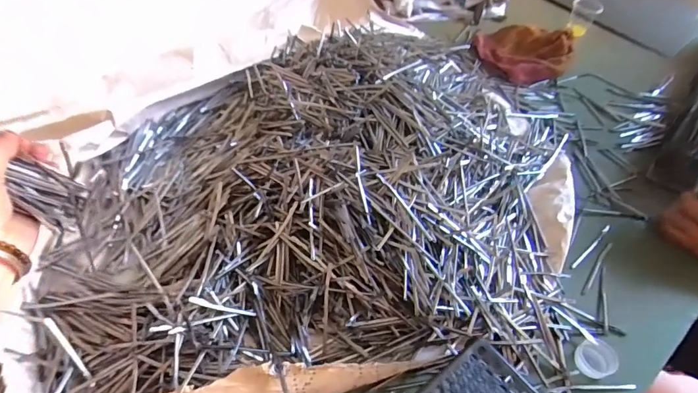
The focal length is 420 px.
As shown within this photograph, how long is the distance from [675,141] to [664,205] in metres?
0.12

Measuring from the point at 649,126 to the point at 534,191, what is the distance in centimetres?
36.6

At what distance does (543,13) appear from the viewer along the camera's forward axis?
1.02 metres

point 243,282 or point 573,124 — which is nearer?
point 243,282

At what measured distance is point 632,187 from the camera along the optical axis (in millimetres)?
710

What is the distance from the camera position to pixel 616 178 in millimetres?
693

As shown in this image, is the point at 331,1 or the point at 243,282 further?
the point at 331,1

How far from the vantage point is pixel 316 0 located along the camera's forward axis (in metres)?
0.97

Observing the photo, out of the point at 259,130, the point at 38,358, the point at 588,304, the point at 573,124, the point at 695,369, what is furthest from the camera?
the point at 695,369

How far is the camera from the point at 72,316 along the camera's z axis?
0.48 metres

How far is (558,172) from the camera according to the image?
626 millimetres

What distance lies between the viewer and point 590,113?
0.80 metres

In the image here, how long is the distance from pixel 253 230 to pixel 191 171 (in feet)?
0.51

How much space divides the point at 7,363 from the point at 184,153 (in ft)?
1.15

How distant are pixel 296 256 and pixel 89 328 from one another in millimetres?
240

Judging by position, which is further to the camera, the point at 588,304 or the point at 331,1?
the point at 331,1

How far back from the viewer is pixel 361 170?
537 millimetres

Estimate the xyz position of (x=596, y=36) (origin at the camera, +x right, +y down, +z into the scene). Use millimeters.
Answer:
(651, -421, 1092)

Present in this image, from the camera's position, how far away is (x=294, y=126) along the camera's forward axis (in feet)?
2.02

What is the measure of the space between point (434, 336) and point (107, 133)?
53.2cm

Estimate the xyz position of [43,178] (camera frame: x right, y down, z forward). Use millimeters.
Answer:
(-257, -15, 354)

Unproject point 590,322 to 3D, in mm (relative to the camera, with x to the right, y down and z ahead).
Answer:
(301, 157, 516)

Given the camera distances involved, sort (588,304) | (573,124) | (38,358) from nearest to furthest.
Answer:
(38,358) → (588,304) → (573,124)
